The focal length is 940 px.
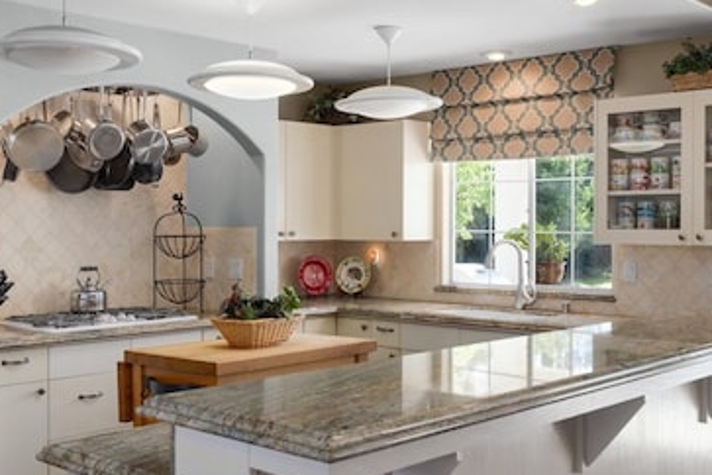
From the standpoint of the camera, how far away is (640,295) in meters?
4.97

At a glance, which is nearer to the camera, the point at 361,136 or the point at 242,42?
the point at 242,42

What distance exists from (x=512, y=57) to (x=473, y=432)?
3879 millimetres

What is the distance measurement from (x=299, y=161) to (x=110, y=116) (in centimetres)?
118

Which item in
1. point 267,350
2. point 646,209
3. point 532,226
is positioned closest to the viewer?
point 267,350

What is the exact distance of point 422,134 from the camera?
5.85 meters

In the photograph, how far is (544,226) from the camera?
5557 millimetres

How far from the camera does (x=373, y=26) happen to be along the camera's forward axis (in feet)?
14.7

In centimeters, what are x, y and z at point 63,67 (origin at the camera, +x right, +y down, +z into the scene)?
(-101, -59, 322)

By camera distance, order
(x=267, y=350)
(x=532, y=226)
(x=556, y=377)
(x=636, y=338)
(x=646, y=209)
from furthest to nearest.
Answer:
(x=532, y=226) > (x=646, y=209) > (x=267, y=350) > (x=636, y=338) > (x=556, y=377)

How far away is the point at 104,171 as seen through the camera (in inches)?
205

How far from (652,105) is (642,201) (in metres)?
0.47

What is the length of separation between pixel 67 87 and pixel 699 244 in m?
3.00

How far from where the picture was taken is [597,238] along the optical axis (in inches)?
187

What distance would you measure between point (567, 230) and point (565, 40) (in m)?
1.17

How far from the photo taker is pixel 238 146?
5.58 metres

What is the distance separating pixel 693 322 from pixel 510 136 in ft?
8.06

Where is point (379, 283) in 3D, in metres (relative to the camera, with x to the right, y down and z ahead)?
(0.16, 0.30, 6.21)

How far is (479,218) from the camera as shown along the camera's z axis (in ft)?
19.2

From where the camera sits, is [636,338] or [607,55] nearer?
[636,338]

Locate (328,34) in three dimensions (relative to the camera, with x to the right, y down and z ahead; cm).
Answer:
(-14, -102, 468)

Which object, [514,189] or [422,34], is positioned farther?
[514,189]

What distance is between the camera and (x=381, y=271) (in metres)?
6.20
